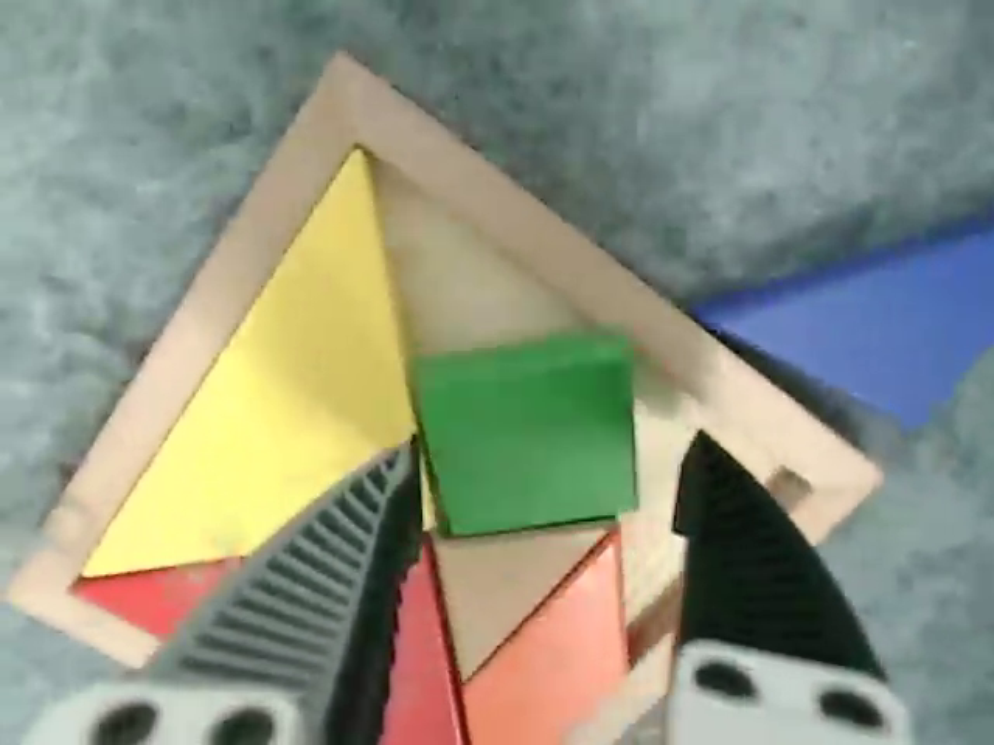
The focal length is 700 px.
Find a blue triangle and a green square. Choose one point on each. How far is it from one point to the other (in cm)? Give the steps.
Blue triangle: at (886, 318), depth ≈ 10.8 cm
Green square: at (528, 436), depth ≈ 11.7 cm
Difference across the image ≈ 5.7 cm
Depth difference = 11.7 - 10.8 = 0.9 cm
Total distance = √(difference across the image² + depth difference²) = √(5.7² + 0.9²) = 5.8 cm
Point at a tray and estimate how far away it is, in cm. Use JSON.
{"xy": [497, 210], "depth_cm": 10.3}
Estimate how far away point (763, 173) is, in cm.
10.4
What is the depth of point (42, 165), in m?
0.108
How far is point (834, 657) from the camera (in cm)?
7.9
